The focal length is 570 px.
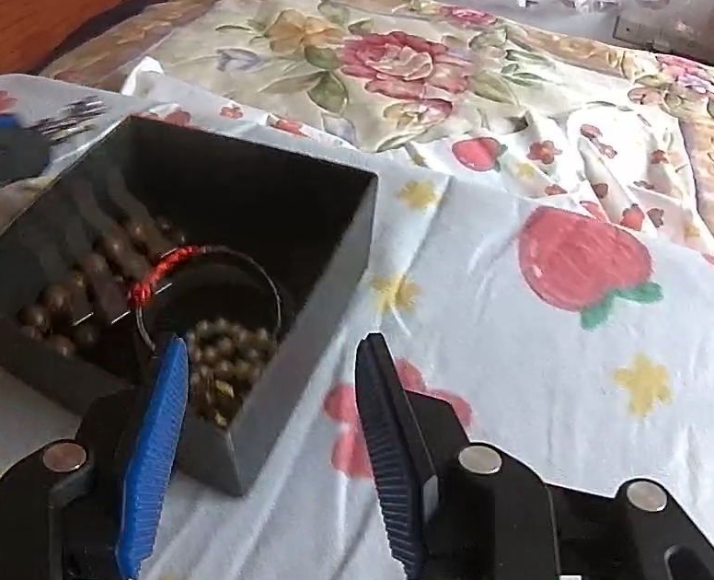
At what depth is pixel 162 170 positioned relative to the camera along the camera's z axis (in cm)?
25.7

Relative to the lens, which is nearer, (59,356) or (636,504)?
(636,504)

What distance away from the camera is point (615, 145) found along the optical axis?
851 mm

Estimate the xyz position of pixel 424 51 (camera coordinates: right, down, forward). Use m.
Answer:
(0.143, -0.460, 1.039)

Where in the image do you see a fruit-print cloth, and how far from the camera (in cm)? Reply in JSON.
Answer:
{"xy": [597, 372], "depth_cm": 23.5}

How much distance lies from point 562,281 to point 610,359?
0.05 m

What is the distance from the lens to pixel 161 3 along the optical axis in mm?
1109

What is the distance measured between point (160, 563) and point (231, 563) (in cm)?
2.4

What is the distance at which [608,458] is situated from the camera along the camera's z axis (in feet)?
0.68

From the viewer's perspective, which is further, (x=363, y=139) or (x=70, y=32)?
(x=70, y=32)

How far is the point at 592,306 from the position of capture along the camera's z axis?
0.852ft

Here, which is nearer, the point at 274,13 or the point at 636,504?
the point at 636,504

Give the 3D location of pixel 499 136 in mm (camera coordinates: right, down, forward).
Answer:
(224, -228, 834)

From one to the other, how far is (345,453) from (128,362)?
9.5 centimetres

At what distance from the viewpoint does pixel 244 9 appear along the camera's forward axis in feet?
3.48

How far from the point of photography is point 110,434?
0.266 feet

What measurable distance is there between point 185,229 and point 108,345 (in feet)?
0.24

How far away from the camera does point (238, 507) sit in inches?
7.44
